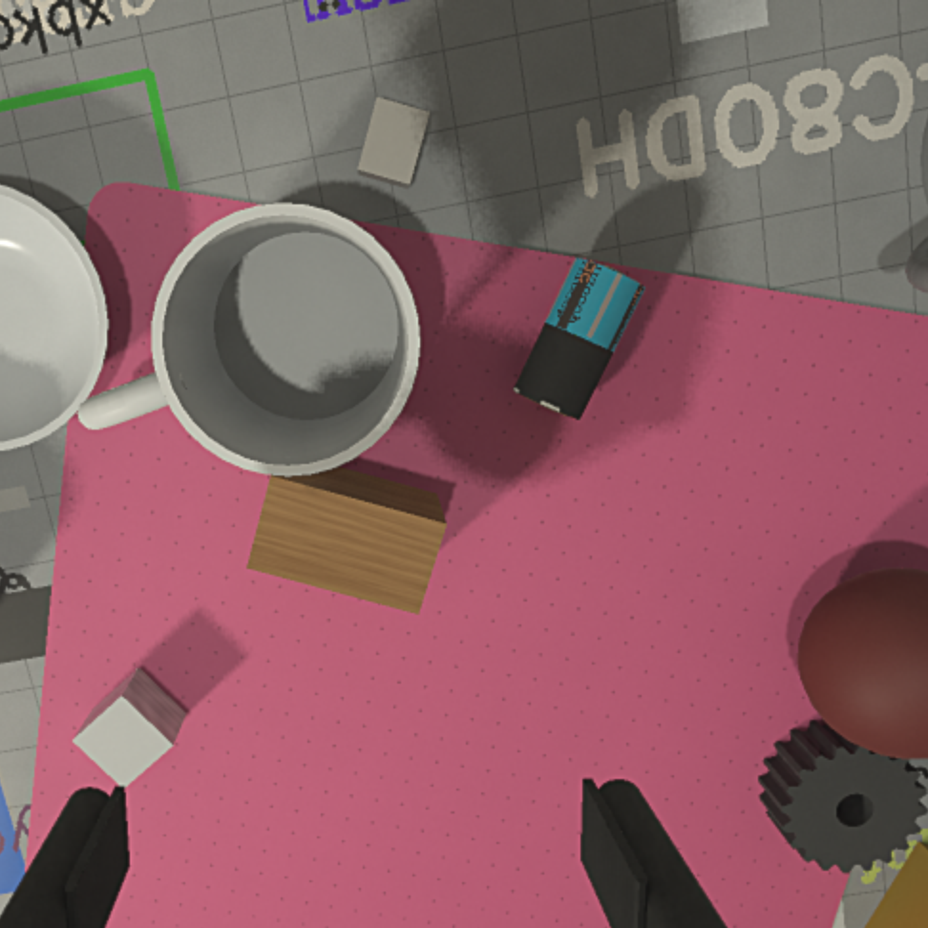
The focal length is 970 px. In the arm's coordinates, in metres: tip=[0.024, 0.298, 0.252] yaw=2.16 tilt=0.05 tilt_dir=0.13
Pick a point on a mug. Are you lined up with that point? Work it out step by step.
Mug: pixel (277, 342)
Going straight down, the gripper lands at: (361, 519)
Offset right in the picture ≈ -0.030 m
Offset up in the picture ≈ 0.056 m
Picture right, in the arm's axes = (cos(yaw), sin(yaw)) = (cos(2.16), sin(2.16)) = (-0.556, 0.831)
Picture up, in the arm's axes = (-sin(yaw), cos(yaw)) = (-0.831, -0.556)
Move = offset right × picture right + offset up × picture up = -0.030 × (-0.556, 0.831) + 0.056 × (-0.831, -0.556) = (-0.030, -0.056) m
Target = tip + move = (0.024, 0.298) + (-0.030, -0.056) = (-0.006, 0.242) m
Length of the move = √((-0.030)² + (-0.056)²) = 0.064 m
Lined up (within 0.02 m)? 0.064 ≥ 0.02, so no
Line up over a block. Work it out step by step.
Block: pixel (350, 535)
Going straight down, the gripper lands at: (361, 519)
Offset right in the picture ≈ -0.003 m
Offset up in the picture ≈ -0.005 m
Picture right, in the arm's axes = (cos(yaw), sin(yaw)) = (cos(2.16), sin(2.16)) = (-0.556, 0.831)
Picture up, in the arm's axes = (-sin(yaw), cos(yaw)) = (-0.831, -0.556)
Move = offset right × picture right + offset up × picture up = -0.003 × (-0.556, 0.831) + (-0.005) × (-0.831, -0.556) = (0.006, 0.000) m
Target = tip + move = (0.024, 0.298) + (0.006, 0.000) = (0.030, 0.298) m
Length of the move = √(0.006² + 0.000²) = 0.006 m
Already lined up (within 0.02 m)? 0.006 < 0.02, so yes
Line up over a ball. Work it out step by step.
Ball: pixel (907, 663)
Going straight down, the gripper lands at: (361, 519)
Offset right in the picture ≈ 0.176 m
Offset up in the picture ≈ -0.047 m
Picture right, in the arm's axes = (cos(yaw), sin(yaw)) = (cos(2.16), sin(2.16)) = (-0.556, 0.831)
Picture up, in the arm's axes = (-sin(yaw), cos(yaw)) = (-0.831, -0.556)
Move = offset right × picture right + offset up × picture up = 0.176 × (-0.556, 0.831) + (-0.047) × (-0.831, -0.556) = (-0.059, 0.172) m
Target = tip + move = (0.024, 0.298) + (-0.059, 0.172) = (-0.035, 0.470) m
Length of the move = √((-0.059)² + 0.172²) = 0.182 m
Already lined up (within 0.02 m)? 0.182 ≥ 0.02, so no
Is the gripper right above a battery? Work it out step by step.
Battery: pixel (579, 337)
Going straight down, the gripper lands at: (361, 519)
Offset right in the picture ≈ 0.074 m
Offset up in the picture ≈ 0.057 m
Picture right, in the arm's axes = (cos(yaw), sin(yaw)) = (cos(2.16), sin(2.16)) = (-0.556, 0.831)
Picture up, in the arm's axes = (-sin(yaw), cos(yaw)) = (-0.831, -0.556)
Move = offset right × picture right + offset up × picture up = 0.074 × (-0.556, 0.831) + 0.057 × (-0.831, -0.556) = (-0.089, 0.030) m
Target = tip + move = (0.024, 0.298) + (-0.089, 0.030) = (-0.065, 0.328) m
Length of the move = √((-0.089)² + 0.030²) = 0.094 m
Lined up (within 0.02 m)? 0.094 ≥ 0.02, so no
